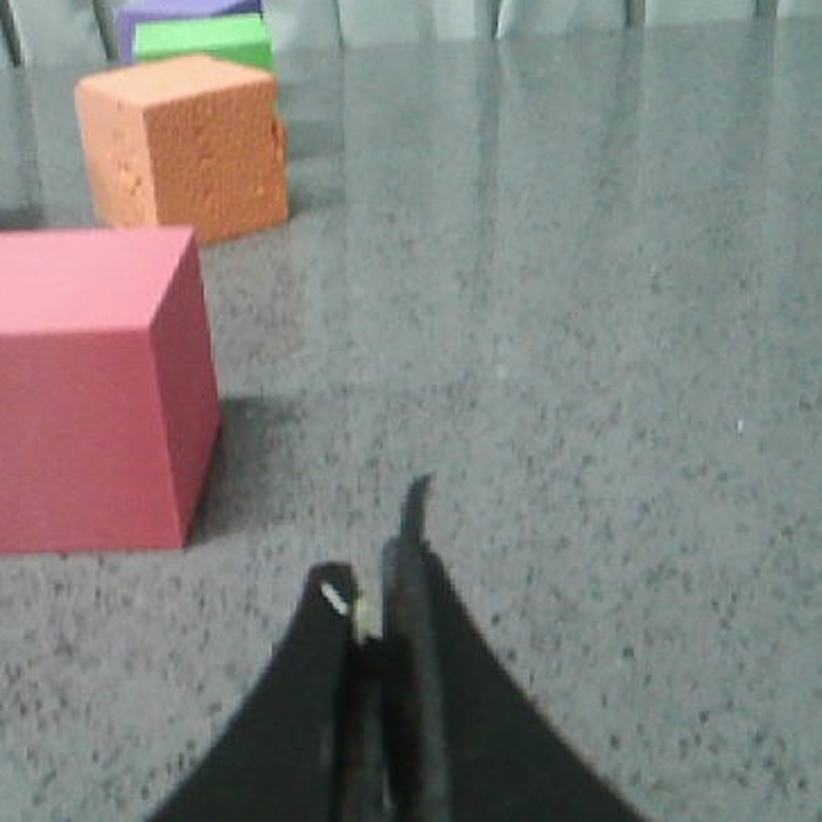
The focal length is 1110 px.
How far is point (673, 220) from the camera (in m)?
0.44
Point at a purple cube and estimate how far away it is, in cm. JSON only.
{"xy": [180, 3], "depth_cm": 60.3}
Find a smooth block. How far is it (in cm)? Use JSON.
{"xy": [50, 361], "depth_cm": 24.8}
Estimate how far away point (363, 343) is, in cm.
36.4
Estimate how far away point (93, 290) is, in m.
0.26
